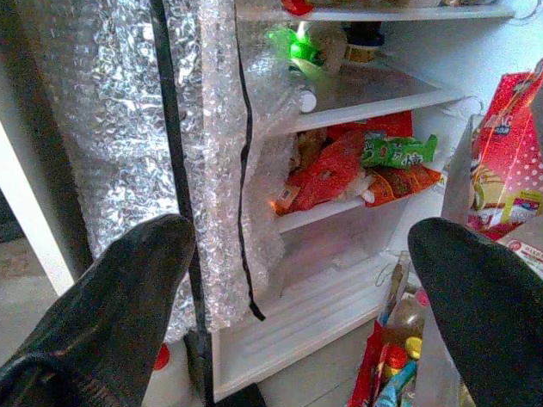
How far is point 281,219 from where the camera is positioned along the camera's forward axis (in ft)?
2.072

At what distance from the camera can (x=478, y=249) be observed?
0.258ft

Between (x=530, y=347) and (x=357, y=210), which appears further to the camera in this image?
(x=357, y=210)

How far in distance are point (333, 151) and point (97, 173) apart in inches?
19.01

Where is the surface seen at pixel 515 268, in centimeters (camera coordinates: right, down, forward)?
(4.9, 1.3, 7.0)

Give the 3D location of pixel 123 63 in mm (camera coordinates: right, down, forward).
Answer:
(-94, -89, 219)

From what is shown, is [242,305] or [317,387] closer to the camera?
[242,305]

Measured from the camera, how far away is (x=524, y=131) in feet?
1.322

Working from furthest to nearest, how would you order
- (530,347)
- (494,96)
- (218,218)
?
(494,96)
(218,218)
(530,347)

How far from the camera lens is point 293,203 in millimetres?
661

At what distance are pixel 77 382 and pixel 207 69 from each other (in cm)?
21.5

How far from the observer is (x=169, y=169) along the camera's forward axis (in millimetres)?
269

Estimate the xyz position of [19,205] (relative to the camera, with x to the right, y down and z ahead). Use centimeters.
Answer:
(-20.6, 0.1, 28.2)

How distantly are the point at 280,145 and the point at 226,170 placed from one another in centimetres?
15.0

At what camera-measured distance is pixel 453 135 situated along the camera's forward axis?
75.1 centimetres

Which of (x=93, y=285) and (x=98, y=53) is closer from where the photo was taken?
(x=93, y=285)

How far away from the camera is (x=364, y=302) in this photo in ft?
3.057

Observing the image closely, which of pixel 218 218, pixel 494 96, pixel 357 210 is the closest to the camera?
pixel 218 218

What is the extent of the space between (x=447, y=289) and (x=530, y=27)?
734mm

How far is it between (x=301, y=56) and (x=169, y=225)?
2.153 feet

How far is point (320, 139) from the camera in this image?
675 millimetres

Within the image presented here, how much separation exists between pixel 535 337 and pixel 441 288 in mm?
28

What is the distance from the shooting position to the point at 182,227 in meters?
0.097
